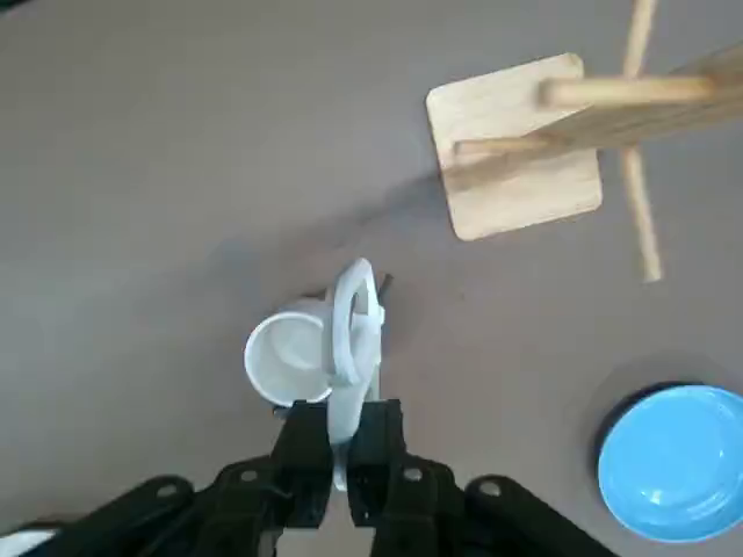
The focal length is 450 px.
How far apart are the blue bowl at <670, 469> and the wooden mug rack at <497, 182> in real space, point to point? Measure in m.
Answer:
0.405 m
